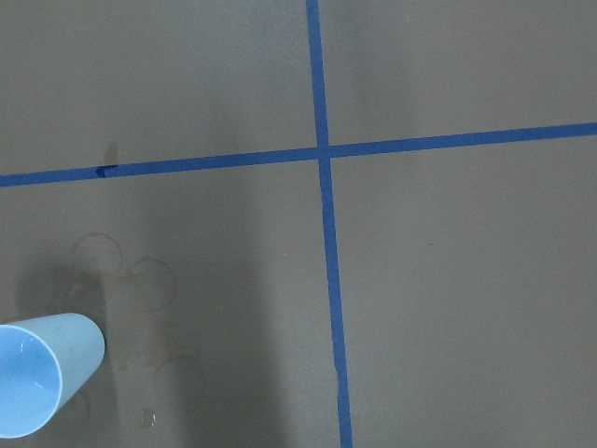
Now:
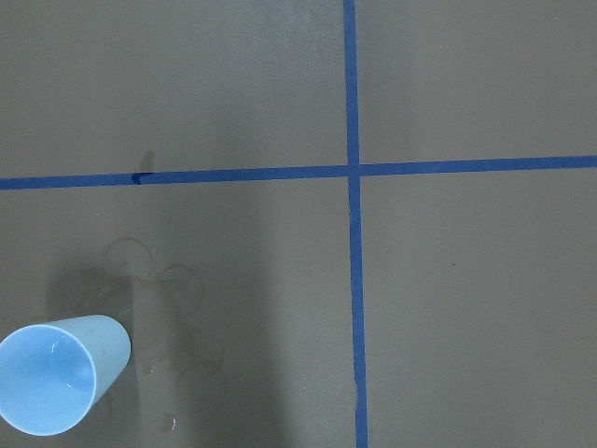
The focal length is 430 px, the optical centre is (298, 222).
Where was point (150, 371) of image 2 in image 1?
[126, 368]
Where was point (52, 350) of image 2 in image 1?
[21, 350]
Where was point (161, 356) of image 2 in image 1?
[137, 351]
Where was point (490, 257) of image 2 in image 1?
[467, 234]
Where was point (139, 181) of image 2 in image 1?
[104, 174]
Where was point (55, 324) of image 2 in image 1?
[18, 323]
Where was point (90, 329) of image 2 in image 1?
[56, 328]
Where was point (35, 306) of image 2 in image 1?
[6, 307]
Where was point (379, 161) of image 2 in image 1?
[349, 141]
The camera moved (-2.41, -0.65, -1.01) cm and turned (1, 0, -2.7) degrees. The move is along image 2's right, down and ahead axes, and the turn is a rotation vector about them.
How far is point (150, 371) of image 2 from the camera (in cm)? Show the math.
Same point in image 1: (126, 368)
Lens distortion: small
Corrected for the turn = (126, 368) rotated by (-1, 0, 2.7) degrees = (118, 368)
Disparity in x = 118 − 150 = -32 px
Pixels from centre = 118 − 298 = -180 px
Depth = (focal length × move right − pixels from centre × move ahead) ÷ disparity = (430 × (-2.41) − (-180) × (-1.01)) ÷ (-32) = (-1036.3 − 181.8) ÷ (-32) = -1218.1 ÷ (-32) = 38.1 cm
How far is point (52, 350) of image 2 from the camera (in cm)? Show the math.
Same point in image 1: (21, 350)
Lens distortion: small
Corrected for the turn = (21, 350) rotated by (-1, 0, 2.7) degrees = (14, 345)
Disparity in x = 14 − 52 = -38 px
Pixels from centre = 14 − 298 = -284 px
Depth = (focal length × move right − pixels from centre × move ahead) ÷ disparity = (430 × (-2.41) − (-284) × (-1.01)) ÷ (-38) = (-1036.3 − 286.84) ÷ (-38) = -1323.14 ÷ (-38) = 34.8 cm
